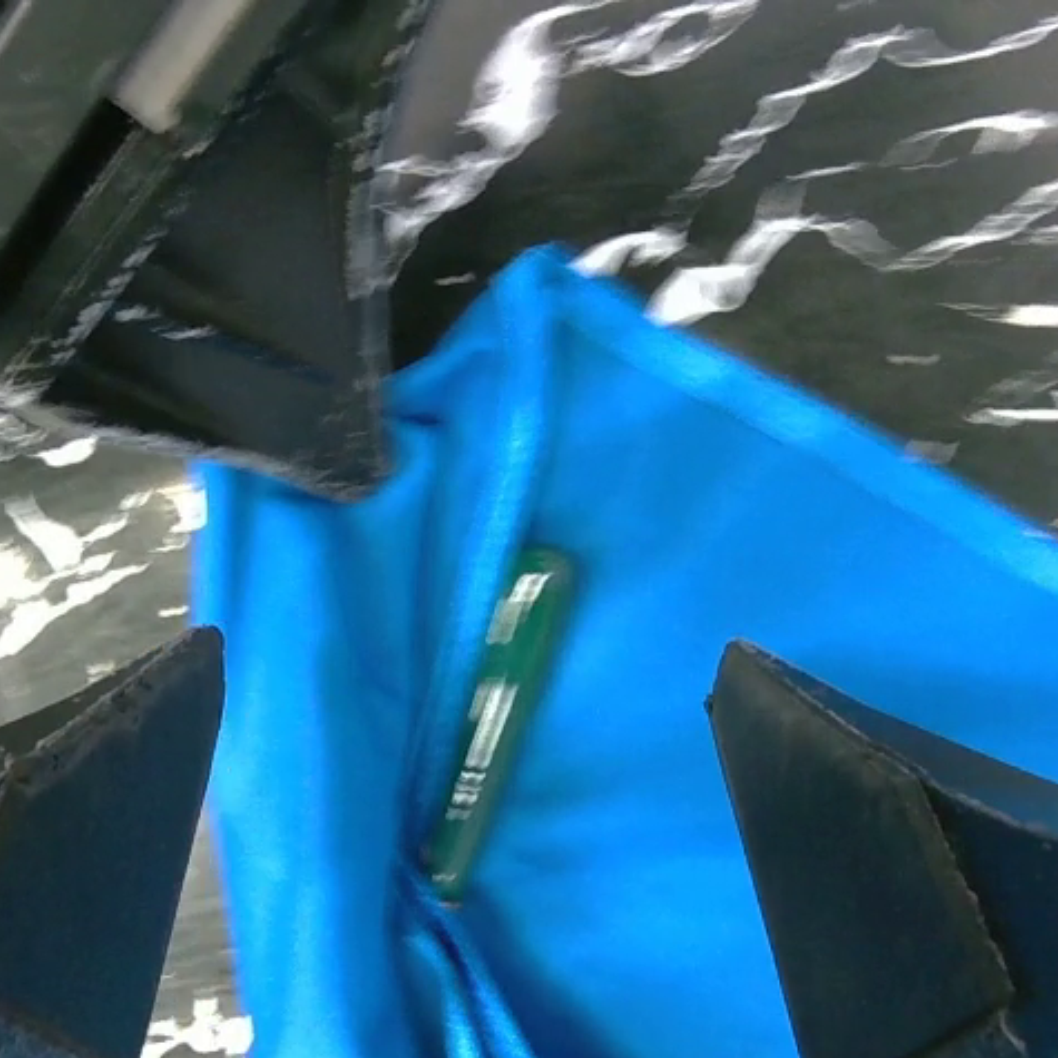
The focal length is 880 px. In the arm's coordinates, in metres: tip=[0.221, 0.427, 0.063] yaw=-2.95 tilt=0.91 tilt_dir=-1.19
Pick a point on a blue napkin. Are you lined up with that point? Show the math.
Blue napkin: pixel (722, 511)
Going straight down, the gripper lands at: (508, 635)
Offset right in the picture ≈ 0.046 m
Offset up in the picture ≈ 0.028 m
Picture right, in the arm's axes = (cos(yaw), sin(yaw)) = (cos(-2.95), sin(-2.95)) = (-0.982, -0.190)
Picture up, in the arm's axes = (-sin(yaw), cos(yaw)) = (0.190, -0.982)
Move = offset right × picture right + offset up × picture up = 0.046 × (-0.982, -0.190) + 0.028 × (0.190, -0.982) = (-0.040, -0.036) m
New position = tip + move = (0.221, 0.427) + (-0.040, -0.036) = (0.181, 0.391) m
Distance to move = √((-0.040)² + (-0.036)²) = 0.054 m
Lined up (within 0.02 m)? 0.054 ≥ 0.02, so no
